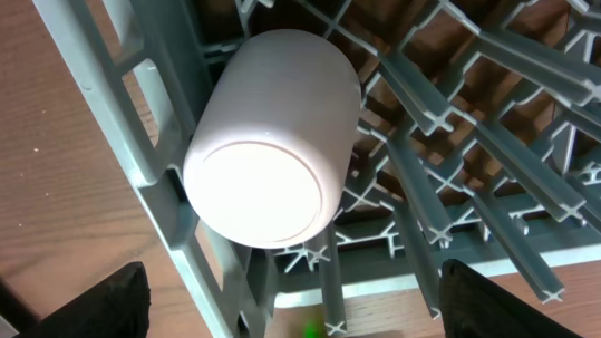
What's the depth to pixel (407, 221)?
Somewhere near 24 centimeters.
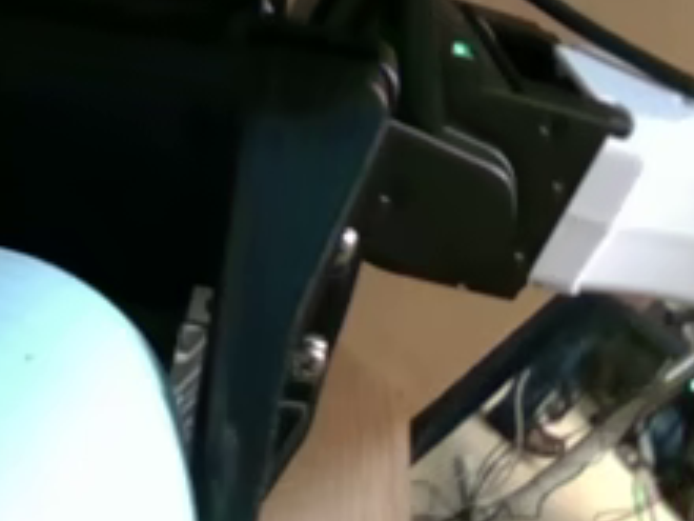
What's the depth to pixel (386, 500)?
Somewhere near 91 centimeters.
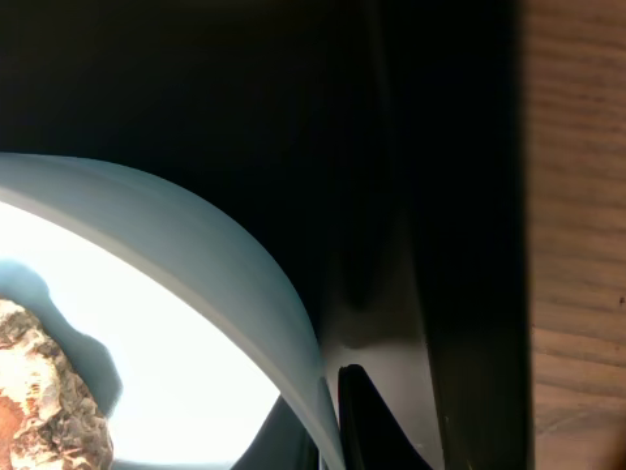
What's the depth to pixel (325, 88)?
Somewhere near 8 centimeters.
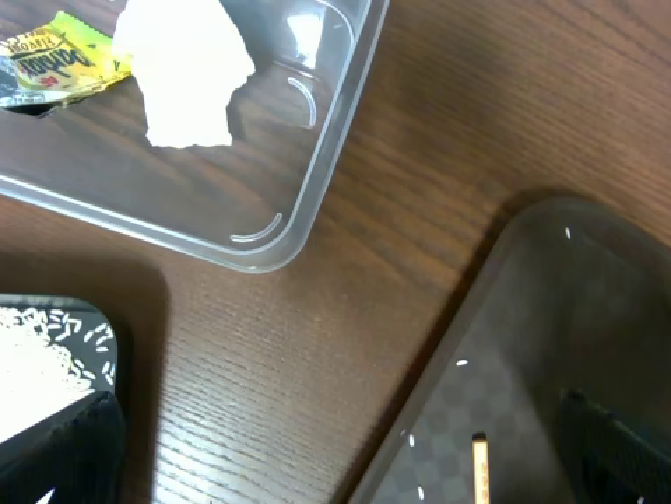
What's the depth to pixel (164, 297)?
Somewhere near 25 centimeters.
